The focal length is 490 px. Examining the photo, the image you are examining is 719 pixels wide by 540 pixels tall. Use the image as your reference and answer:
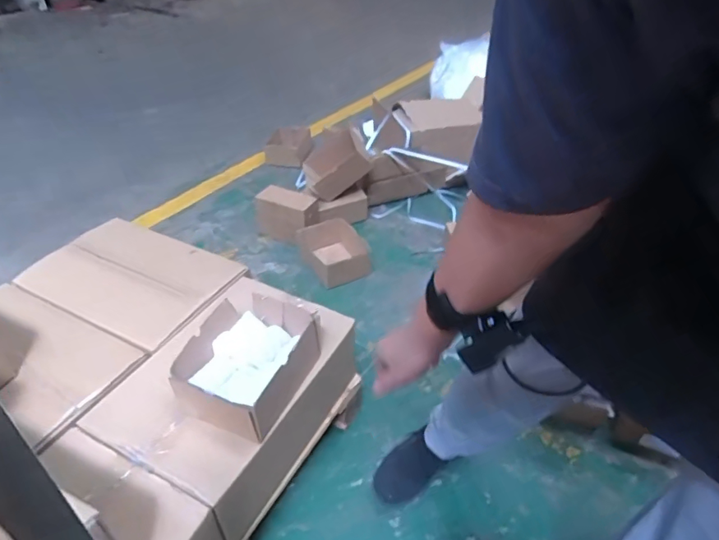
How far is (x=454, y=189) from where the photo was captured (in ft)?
5.767

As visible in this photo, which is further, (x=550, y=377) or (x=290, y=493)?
(x=290, y=493)

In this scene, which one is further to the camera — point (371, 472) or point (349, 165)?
point (349, 165)

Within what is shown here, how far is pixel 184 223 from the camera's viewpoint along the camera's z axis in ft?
5.353

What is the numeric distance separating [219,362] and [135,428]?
0.154m

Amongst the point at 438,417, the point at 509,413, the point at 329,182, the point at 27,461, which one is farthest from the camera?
the point at 329,182

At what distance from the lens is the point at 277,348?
33.19 inches

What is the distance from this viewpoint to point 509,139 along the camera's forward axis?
27.5cm

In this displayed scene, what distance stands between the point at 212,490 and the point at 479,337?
17.58 inches

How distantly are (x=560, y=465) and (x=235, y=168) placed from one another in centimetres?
144.5

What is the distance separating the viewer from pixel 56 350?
856 mm

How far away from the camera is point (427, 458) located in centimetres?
99.8

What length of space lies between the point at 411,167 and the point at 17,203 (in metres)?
1.418

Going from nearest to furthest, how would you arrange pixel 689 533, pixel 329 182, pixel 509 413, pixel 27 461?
pixel 27 461, pixel 689 533, pixel 509 413, pixel 329 182

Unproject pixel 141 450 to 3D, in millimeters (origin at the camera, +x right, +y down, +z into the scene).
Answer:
(-317, 262, 721)

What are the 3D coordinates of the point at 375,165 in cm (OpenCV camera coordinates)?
(4.9, -32.6, 155.0)

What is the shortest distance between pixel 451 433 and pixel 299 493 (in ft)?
1.037

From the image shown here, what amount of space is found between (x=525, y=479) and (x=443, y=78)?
1.652 m

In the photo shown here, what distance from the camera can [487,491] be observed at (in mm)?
967

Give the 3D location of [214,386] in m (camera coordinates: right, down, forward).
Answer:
(-0.226, 0.182, 0.775)

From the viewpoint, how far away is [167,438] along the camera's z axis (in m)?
0.734

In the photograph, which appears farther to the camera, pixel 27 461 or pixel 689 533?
pixel 689 533

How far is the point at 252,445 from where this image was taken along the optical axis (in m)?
0.728
